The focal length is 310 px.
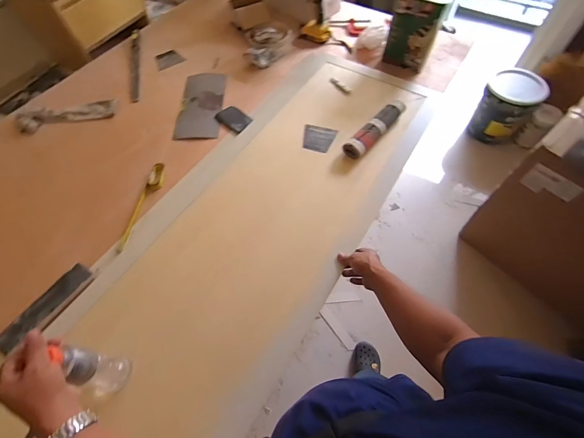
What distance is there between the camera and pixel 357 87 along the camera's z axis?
1.027m

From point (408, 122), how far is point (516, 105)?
112.7cm

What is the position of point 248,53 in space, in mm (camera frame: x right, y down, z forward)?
(-161, -613, 1138)

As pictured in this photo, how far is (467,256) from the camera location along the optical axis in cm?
159.2

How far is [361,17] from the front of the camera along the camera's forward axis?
129.2 cm

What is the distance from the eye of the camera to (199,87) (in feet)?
3.526

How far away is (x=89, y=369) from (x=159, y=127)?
0.755 m

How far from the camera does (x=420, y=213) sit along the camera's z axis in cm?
168.4

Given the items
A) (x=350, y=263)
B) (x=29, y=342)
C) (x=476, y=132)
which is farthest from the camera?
(x=476, y=132)

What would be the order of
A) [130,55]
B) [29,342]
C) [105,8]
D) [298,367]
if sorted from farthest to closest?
[105,8], [298,367], [130,55], [29,342]

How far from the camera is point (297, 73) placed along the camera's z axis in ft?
3.608

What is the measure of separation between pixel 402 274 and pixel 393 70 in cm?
99.3

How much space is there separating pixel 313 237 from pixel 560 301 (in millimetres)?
1350

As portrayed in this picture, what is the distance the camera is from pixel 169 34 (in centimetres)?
121.0

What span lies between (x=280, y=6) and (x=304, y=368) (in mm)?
1560

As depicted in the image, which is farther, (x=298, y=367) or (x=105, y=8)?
(x=105, y=8)

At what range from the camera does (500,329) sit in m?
1.617

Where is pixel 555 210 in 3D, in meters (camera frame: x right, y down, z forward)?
(0.981, -0.033, 1.146)

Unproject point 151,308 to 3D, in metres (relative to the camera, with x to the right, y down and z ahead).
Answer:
(-0.308, 0.197, 0.676)

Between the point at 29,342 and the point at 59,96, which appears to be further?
the point at 59,96

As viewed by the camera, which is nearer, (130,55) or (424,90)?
(424,90)

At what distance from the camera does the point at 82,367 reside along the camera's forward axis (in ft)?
1.572

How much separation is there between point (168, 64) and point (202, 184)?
0.604 metres
